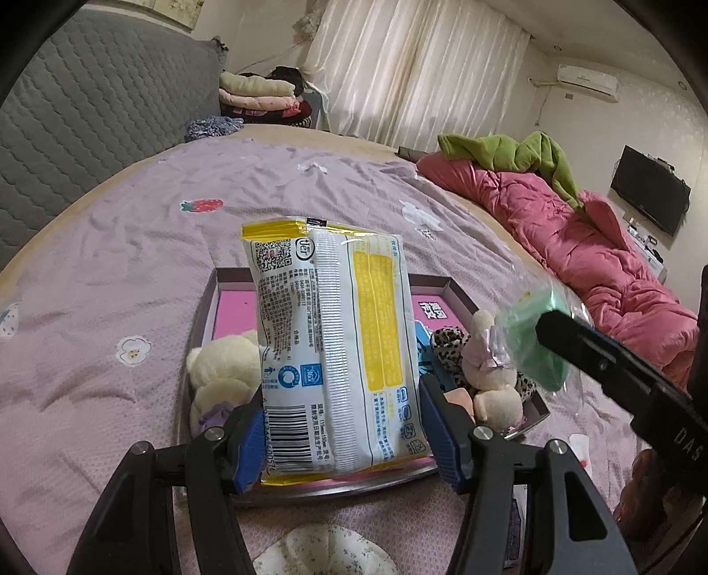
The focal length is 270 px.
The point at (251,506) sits 124 mm from the camera.
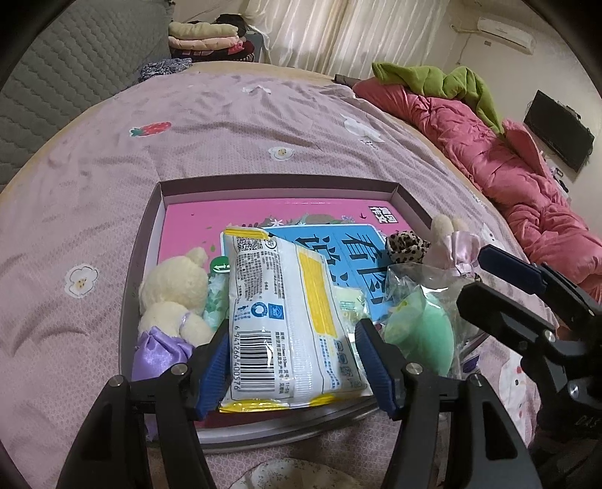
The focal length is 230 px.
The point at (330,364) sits 107 mm from the camera.
